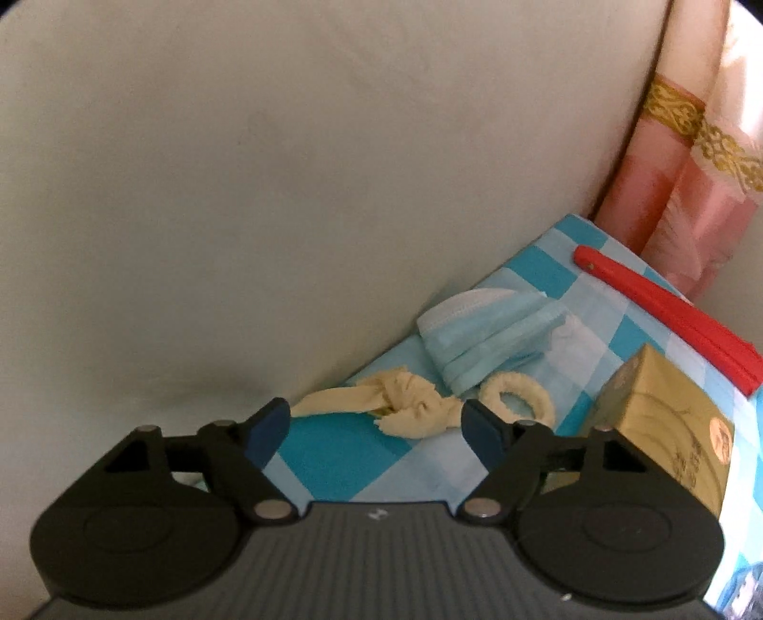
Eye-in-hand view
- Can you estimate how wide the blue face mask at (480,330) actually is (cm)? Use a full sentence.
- The true width of the blue face mask at (480,330) is 5.5 centimetres.
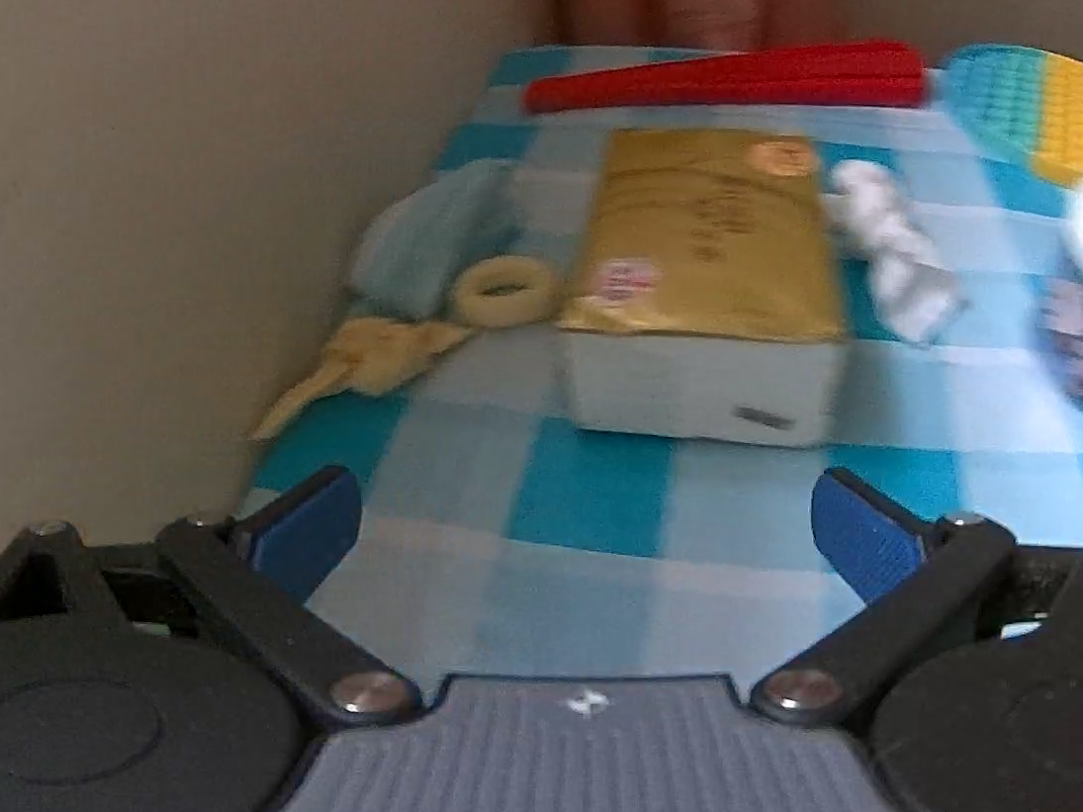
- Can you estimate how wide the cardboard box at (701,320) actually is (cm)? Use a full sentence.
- The true width of the cardboard box at (701,320) is 9.4 centimetres.
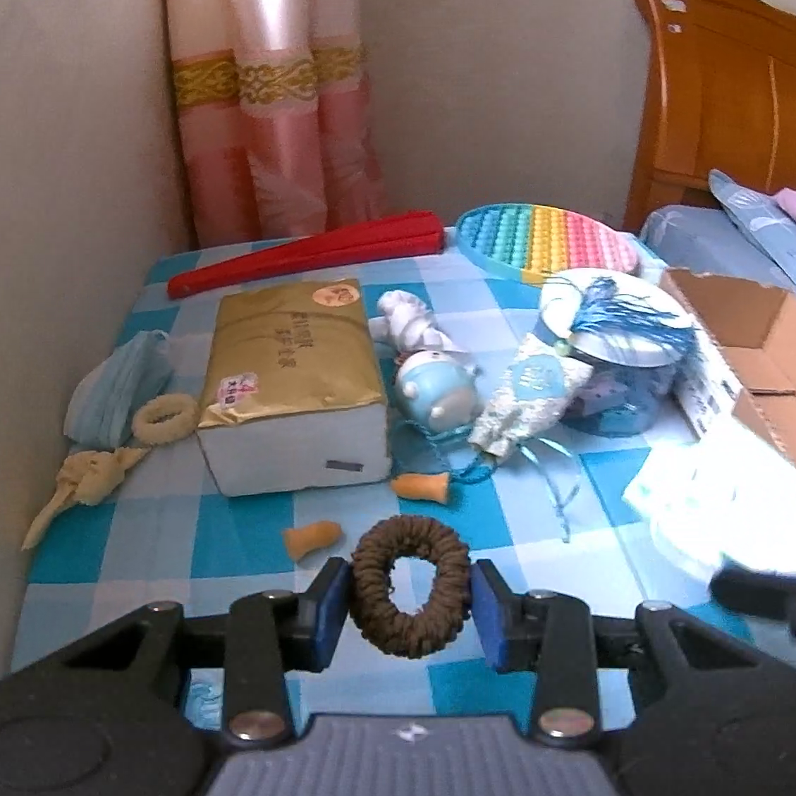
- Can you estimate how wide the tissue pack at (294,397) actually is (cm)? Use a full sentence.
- The true width of the tissue pack at (294,397) is 9.5 centimetres.
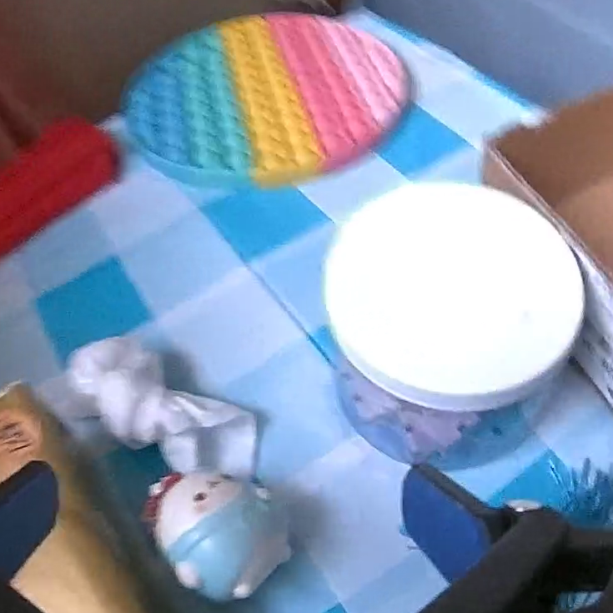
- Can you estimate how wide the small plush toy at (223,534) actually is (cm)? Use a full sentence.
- The true width of the small plush toy at (223,534) is 4.3 centimetres.
